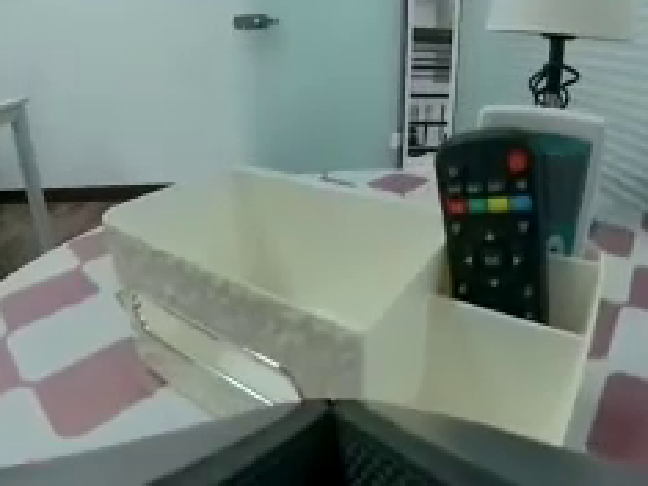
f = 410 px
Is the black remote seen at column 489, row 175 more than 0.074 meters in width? nope
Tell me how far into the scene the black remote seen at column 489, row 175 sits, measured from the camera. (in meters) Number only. 0.172
